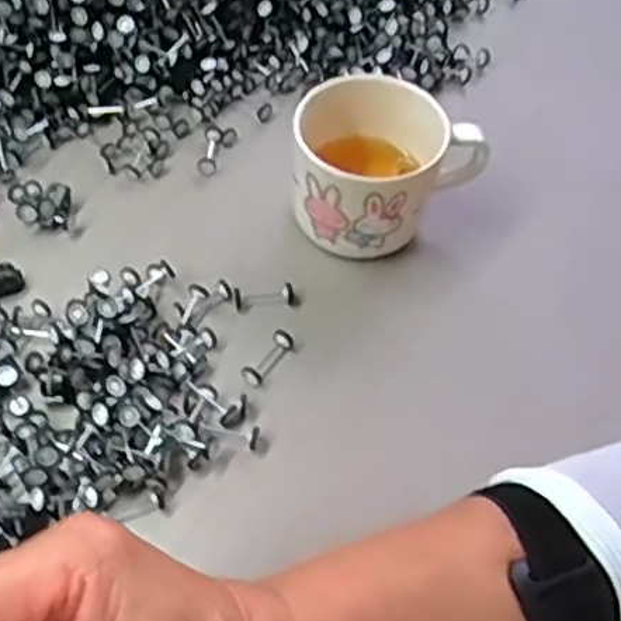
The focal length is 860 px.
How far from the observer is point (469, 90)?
1.771 feet

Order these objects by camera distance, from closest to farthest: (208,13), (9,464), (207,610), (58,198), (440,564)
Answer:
(207,610) → (440,564) → (9,464) → (58,198) → (208,13)

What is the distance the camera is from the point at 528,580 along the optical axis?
0.949 ft

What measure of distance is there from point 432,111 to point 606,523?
220mm

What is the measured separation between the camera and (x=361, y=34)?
528 mm

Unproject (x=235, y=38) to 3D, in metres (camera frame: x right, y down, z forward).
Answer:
(-0.046, -0.164, 0.522)

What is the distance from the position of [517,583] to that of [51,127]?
35.9 centimetres

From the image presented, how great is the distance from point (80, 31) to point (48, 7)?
23mm

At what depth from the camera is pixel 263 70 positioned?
528mm

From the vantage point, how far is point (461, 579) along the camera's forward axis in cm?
28.5

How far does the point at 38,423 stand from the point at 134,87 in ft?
0.755

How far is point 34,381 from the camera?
392 millimetres

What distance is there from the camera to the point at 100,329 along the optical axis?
15.04 inches

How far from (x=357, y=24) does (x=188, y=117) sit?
0.118 m

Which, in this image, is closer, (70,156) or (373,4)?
(70,156)

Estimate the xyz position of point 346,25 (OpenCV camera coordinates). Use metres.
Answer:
(0.020, -0.171, 0.529)

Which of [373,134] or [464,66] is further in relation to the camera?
[464,66]

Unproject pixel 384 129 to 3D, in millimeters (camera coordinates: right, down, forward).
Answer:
(38, -95, 461)

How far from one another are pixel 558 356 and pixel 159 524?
0.224 m

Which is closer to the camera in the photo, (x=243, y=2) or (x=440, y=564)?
(x=440, y=564)

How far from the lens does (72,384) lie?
383 millimetres

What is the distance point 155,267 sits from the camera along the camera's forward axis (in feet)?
1.409

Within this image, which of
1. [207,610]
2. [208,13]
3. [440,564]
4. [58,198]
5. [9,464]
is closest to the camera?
[207,610]
